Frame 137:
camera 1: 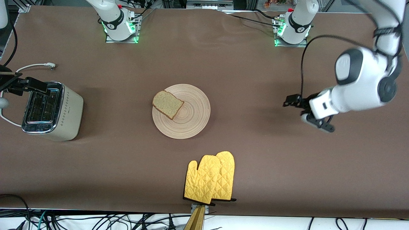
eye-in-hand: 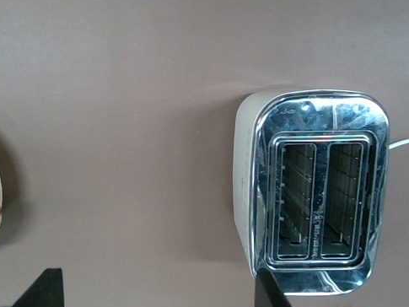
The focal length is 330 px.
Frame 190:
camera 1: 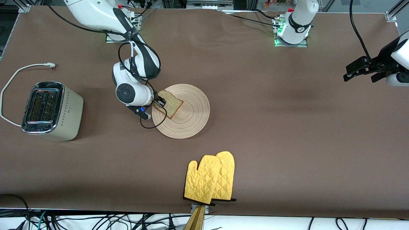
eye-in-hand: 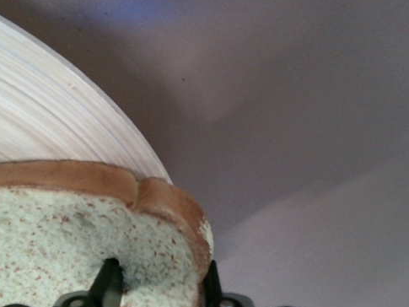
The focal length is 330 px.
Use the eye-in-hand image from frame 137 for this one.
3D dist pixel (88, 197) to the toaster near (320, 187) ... 0.378 metres
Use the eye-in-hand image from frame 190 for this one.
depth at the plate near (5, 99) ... 0.118 metres
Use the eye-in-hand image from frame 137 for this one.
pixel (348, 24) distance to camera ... 0.521 metres
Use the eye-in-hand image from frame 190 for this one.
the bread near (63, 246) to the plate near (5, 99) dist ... 0.064 metres
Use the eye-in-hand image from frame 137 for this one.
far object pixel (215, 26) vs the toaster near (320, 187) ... pixel (215, 26)
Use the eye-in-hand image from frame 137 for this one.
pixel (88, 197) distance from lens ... 0.553 metres
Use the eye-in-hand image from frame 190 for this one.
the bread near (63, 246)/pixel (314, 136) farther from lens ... pixel (314, 136)
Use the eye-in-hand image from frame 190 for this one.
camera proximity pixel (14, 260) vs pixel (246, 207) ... pixel (14, 260)
